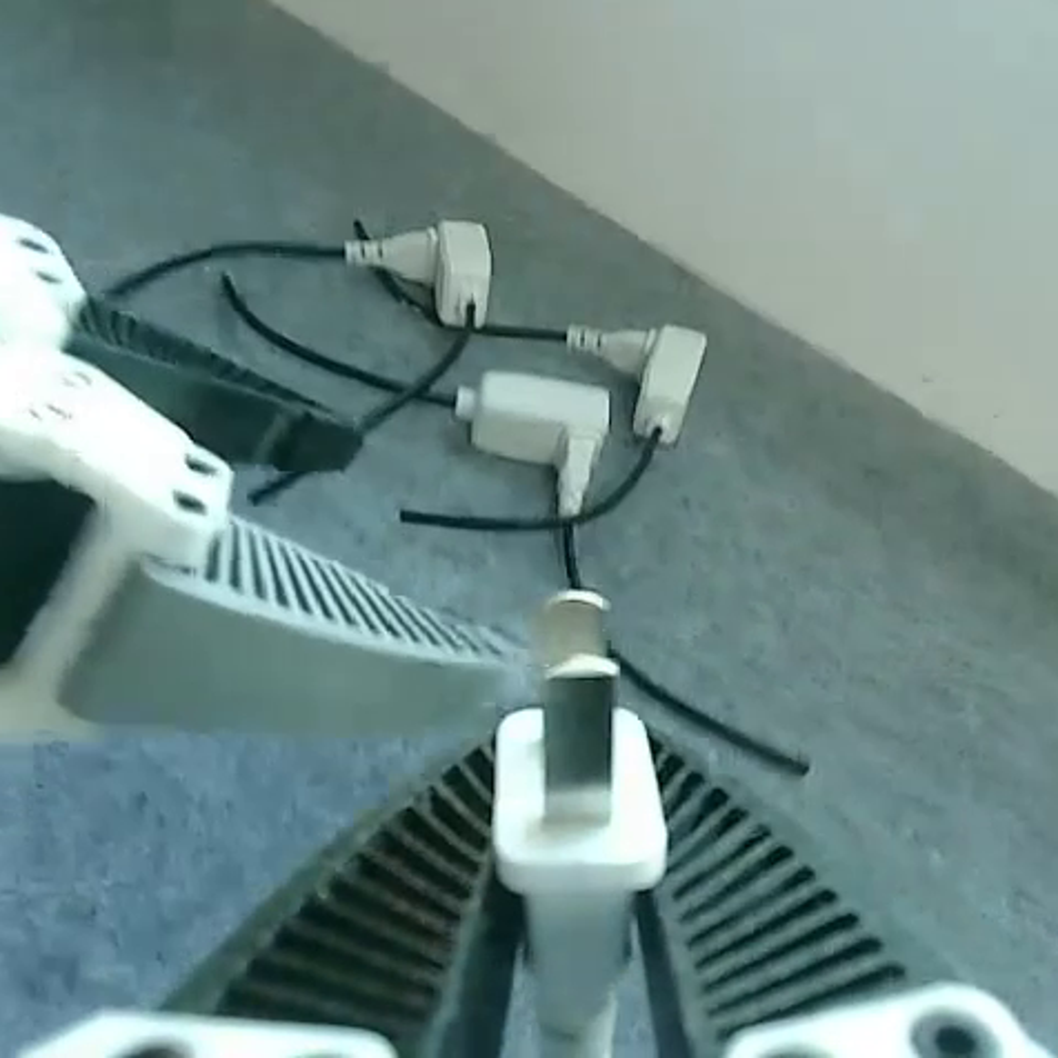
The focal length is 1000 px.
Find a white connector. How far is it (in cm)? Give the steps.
Location: (527, 418)
Edge pixels: (456, 410), (596, 456)
Size in pixels = sqrt((596 - 456)^2 + (456 - 410)^2) = 147 px
Physical size: about 5.5 cm
Depth = focal length * physical size / size in pixels = 1000 * 5.5 / 147 = 37.4 cm
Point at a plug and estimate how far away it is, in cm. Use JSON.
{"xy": [665, 356], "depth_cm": 41.0}
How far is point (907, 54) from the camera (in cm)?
41.5
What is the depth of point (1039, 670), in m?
0.39
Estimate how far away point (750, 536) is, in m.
0.39
